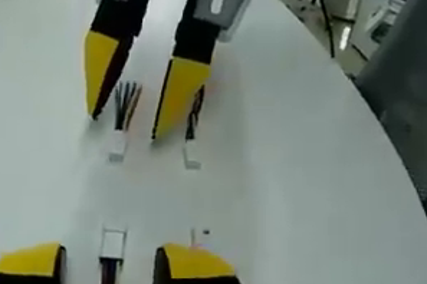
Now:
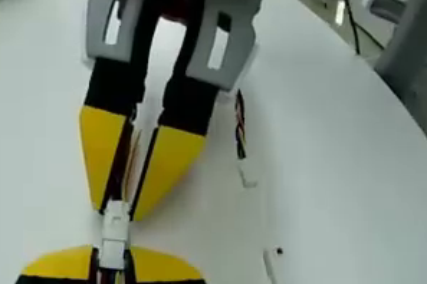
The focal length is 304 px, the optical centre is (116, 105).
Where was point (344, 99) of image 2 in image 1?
[310, 103]
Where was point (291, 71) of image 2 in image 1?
[260, 69]
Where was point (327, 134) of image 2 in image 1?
[283, 130]
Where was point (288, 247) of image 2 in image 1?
[217, 228]
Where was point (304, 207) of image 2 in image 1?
[242, 193]
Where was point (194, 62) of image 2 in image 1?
moved
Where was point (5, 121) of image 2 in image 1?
out of view
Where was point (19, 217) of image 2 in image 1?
out of view
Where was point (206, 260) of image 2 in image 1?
[129, 225]
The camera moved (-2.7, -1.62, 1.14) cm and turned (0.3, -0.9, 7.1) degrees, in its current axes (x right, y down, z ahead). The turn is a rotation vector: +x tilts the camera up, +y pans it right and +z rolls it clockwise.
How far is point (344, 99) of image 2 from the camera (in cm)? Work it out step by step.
In image 1: (310, 103)
Lens distortion: too large to triangulate
Depth by eye: about 20.1 cm
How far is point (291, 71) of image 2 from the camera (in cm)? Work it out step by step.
In image 1: (260, 69)
Lens distortion: too large to triangulate
Depth by eye: about 24.0 cm
